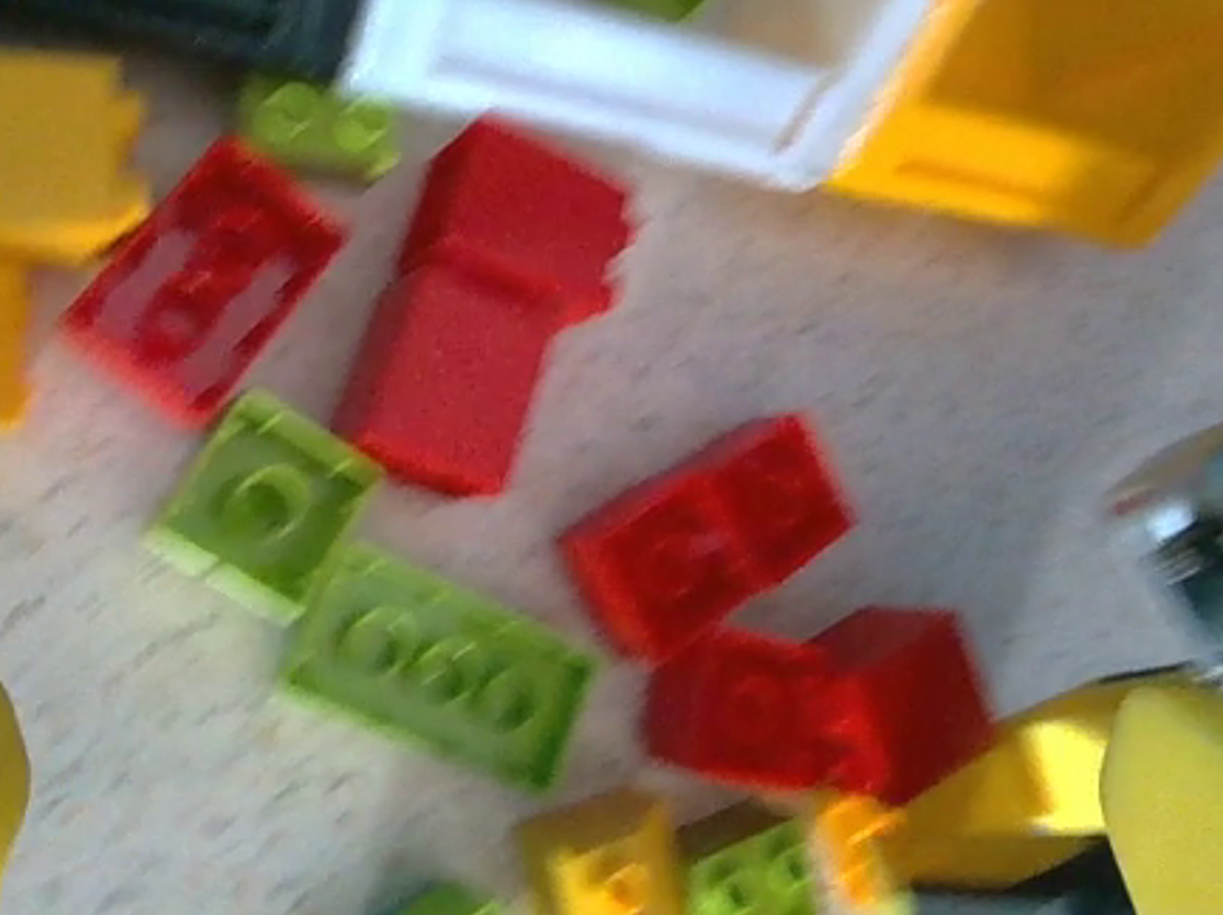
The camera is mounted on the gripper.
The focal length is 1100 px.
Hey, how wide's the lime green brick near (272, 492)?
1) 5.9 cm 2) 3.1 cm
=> 2) 3.1 cm
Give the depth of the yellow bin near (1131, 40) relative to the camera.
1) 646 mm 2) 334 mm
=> 2) 334 mm
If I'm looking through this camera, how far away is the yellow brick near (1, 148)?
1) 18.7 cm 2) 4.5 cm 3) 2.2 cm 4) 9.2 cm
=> 1) 18.7 cm
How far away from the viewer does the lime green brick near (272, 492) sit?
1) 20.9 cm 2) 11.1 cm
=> 1) 20.9 cm
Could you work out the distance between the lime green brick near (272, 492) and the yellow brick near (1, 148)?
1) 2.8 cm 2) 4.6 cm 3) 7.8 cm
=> 3) 7.8 cm
